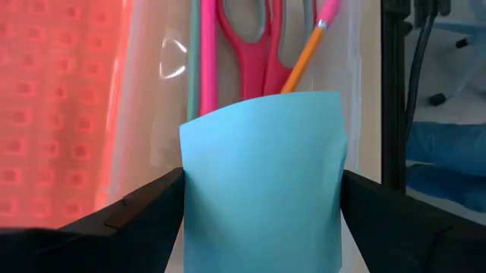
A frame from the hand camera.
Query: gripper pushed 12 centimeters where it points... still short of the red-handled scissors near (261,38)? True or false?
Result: False
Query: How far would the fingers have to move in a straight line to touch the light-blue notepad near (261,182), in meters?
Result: 0.027 meters
